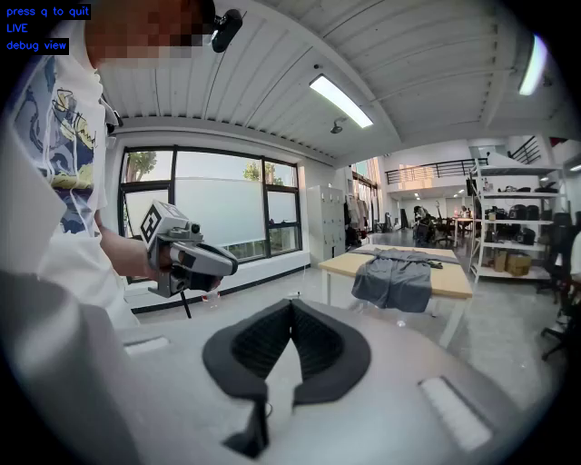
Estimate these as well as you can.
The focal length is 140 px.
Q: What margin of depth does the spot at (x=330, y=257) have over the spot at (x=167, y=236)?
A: 281 cm
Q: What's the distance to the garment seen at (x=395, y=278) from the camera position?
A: 63 cm
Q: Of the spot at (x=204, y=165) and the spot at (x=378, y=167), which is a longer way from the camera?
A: the spot at (x=378, y=167)
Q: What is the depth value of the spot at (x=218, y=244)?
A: 224 cm
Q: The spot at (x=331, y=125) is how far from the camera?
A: 213 cm
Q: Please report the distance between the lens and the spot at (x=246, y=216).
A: 255 cm
